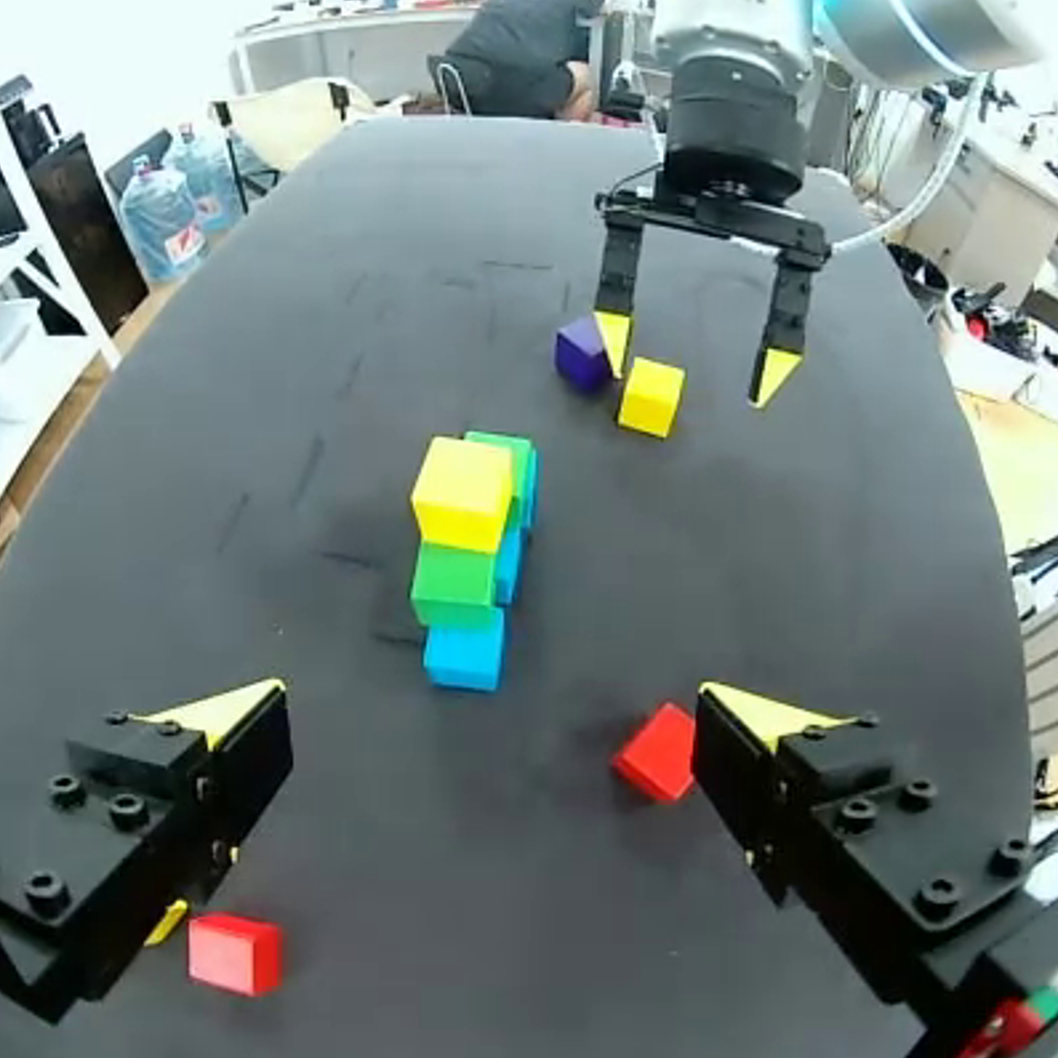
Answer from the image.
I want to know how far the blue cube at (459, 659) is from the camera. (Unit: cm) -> Approximately 22.1 centimeters.
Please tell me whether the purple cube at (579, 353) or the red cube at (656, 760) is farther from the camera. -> The purple cube.
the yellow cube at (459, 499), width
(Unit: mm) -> Approximately 33 millimeters.
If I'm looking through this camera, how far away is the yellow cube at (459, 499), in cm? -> Approximately 19.5 centimeters.
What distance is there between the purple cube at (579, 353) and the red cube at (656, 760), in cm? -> Approximately 22.9 centimeters.
